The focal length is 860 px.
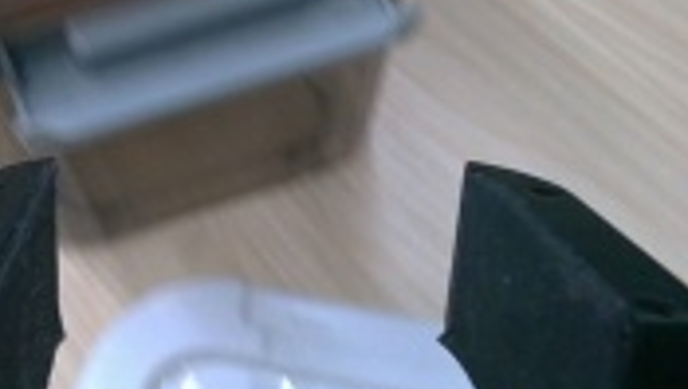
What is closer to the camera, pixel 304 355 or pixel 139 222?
pixel 304 355

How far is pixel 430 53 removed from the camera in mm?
333

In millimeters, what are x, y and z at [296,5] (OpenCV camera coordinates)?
(-11, -43, 195)

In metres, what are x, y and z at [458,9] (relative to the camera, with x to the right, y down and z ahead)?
(0.043, -0.072, 0.346)

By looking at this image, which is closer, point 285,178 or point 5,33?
point 5,33

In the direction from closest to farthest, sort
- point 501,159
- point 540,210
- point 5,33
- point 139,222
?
point 540,210
point 5,33
point 139,222
point 501,159

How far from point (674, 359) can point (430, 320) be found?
19.4 cm

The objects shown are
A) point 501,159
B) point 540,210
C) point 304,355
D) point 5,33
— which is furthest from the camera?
point 501,159

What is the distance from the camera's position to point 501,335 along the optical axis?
9.6 cm

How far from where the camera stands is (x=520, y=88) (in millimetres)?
324

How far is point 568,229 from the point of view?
0.089 m

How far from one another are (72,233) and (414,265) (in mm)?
111

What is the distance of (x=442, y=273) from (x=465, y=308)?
0.574ft

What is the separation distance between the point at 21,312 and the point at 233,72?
10.6 cm

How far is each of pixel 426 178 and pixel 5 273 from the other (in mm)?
232

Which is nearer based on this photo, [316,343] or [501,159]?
[316,343]

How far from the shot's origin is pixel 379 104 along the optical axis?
31.7 cm

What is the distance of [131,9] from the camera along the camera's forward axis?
0.596 feet

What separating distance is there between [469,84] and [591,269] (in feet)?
0.812

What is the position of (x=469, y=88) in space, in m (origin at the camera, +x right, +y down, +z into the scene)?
(0.044, -0.039, 0.323)

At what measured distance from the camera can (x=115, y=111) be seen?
0.172 m

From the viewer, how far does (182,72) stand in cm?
18.0

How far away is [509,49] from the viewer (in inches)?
13.17
